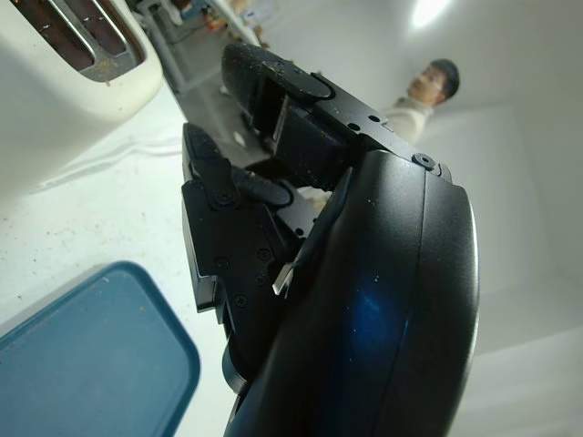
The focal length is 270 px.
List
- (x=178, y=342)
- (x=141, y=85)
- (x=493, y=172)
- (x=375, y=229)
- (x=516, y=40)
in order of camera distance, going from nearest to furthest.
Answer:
(x=375, y=229), (x=141, y=85), (x=178, y=342), (x=516, y=40), (x=493, y=172)

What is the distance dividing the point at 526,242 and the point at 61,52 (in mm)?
3248

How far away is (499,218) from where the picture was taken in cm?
243.9

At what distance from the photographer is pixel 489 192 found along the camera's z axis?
2.419 m

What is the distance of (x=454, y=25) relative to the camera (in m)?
2.185

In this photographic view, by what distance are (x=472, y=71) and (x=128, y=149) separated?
282.7cm

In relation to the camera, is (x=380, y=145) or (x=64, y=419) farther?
(x=64, y=419)

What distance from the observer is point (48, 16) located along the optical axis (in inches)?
5.02

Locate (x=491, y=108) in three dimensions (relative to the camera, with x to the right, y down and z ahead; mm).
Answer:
(1772, -885, 2282)

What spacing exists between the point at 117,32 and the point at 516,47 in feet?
9.624

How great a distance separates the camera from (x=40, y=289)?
20.7cm

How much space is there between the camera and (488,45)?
7.007 ft

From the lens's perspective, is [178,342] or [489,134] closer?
[178,342]

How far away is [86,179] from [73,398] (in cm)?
19.6

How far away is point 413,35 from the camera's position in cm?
232.4

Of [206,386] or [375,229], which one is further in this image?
[206,386]

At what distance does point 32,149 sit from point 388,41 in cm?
291.9

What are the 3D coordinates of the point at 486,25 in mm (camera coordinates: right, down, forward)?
(1613, -1481, 2093)

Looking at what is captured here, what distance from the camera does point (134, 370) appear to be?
248 mm

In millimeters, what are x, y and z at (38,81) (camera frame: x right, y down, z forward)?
(-95, -52, 104)

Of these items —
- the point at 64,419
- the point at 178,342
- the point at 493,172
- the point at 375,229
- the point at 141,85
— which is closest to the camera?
the point at 375,229

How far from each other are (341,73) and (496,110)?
1369 millimetres

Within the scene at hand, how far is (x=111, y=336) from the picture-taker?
241 millimetres
